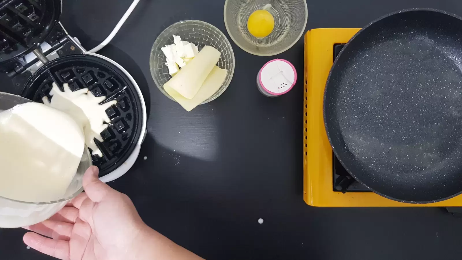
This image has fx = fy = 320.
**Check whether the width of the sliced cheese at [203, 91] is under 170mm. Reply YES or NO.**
YES

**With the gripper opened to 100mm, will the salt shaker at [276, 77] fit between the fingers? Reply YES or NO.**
YES

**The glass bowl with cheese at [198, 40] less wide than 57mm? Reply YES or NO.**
NO

